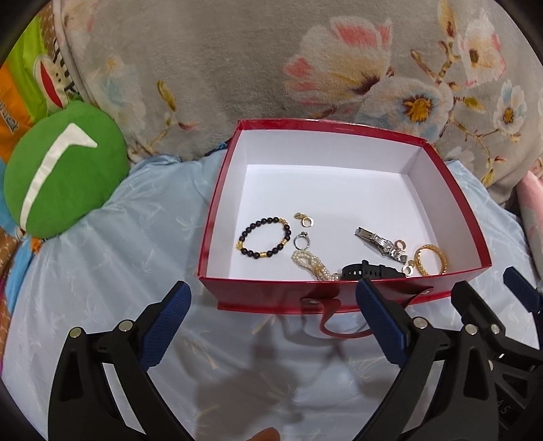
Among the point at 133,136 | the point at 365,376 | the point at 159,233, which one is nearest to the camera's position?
the point at 365,376

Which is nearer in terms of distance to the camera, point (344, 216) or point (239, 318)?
point (239, 318)

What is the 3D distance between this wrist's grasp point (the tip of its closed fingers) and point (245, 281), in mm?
26

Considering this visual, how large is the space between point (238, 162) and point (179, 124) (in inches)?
7.44

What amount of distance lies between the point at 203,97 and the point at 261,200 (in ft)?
0.723

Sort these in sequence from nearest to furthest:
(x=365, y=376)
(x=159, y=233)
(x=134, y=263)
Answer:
(x=365, y=376)
(x=134, y=263)
(x=159, y=233)

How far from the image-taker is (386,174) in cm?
34.4

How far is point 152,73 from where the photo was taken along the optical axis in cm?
25.9

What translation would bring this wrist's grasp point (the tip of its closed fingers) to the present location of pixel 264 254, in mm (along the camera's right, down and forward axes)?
(-8, 7, 122)

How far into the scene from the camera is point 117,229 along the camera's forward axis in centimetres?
28.9

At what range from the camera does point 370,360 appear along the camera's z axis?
166 mm

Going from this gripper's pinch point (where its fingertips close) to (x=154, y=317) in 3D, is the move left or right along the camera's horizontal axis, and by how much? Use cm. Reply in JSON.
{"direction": "left", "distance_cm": 4.9}

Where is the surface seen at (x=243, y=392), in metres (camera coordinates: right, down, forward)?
(-0.027, 0.166, 0.150)

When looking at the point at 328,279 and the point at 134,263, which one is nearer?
the point at 328,279

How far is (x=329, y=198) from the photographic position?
31.0 centimetres

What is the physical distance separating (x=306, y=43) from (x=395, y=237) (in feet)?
1.049

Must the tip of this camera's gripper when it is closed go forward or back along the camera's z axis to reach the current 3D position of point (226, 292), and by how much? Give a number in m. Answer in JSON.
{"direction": "forward", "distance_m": 0.041}

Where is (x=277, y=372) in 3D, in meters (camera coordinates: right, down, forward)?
(0.005, 0.150, 0.166)

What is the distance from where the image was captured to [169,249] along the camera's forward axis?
0.269 metres

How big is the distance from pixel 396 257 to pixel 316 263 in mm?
117

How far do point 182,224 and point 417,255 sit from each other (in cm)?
35.2

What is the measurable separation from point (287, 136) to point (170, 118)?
9.51 inches

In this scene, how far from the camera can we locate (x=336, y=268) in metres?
0.243

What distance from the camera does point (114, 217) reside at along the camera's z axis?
0.309 meters

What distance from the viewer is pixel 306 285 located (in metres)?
0.147

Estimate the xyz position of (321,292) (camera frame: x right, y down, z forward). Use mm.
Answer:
(40, 58, 159)
